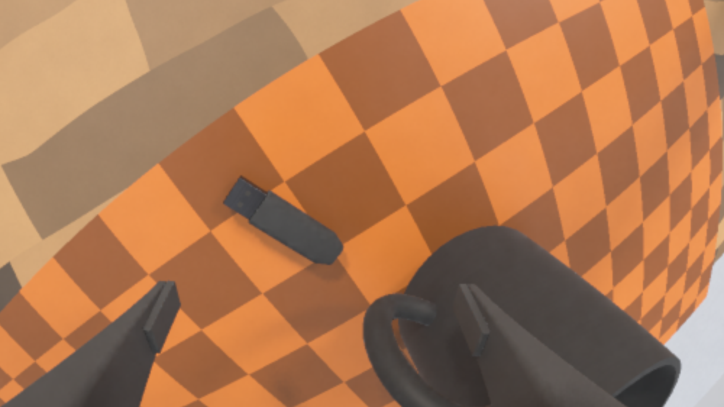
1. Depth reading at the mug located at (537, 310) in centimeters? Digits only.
10.8
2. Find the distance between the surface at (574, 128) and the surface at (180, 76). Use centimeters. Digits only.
17.7
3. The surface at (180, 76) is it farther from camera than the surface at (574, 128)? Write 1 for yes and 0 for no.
0
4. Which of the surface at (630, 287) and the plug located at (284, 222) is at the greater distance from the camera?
surface at (630, 287)
